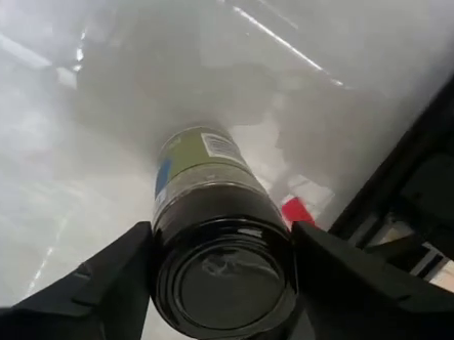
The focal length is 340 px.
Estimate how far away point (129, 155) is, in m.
0.187
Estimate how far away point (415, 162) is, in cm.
19.0
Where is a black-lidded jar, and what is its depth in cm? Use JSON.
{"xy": [223, 288], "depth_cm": 9.0}
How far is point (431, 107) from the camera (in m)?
0.189
